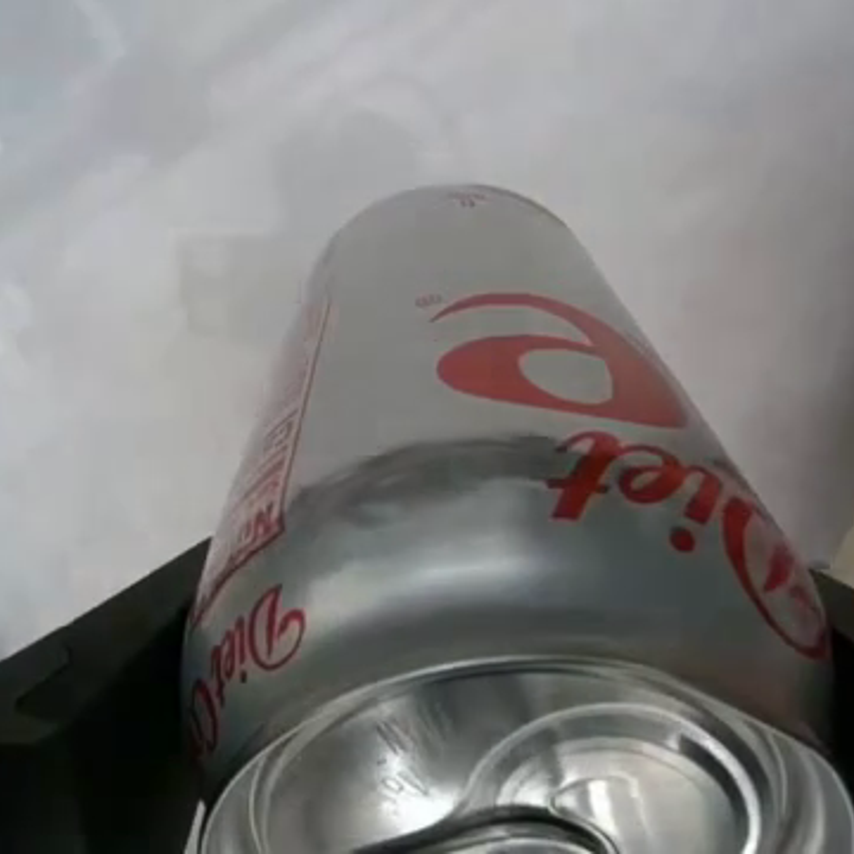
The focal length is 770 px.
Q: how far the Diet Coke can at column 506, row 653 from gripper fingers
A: 0.051 meters
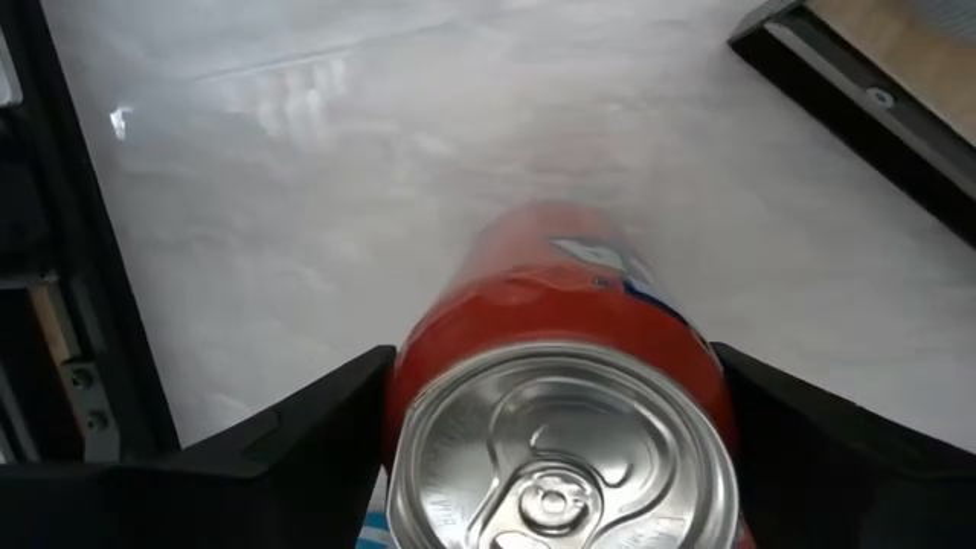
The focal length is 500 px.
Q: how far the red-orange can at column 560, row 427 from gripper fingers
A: 0.035 meters
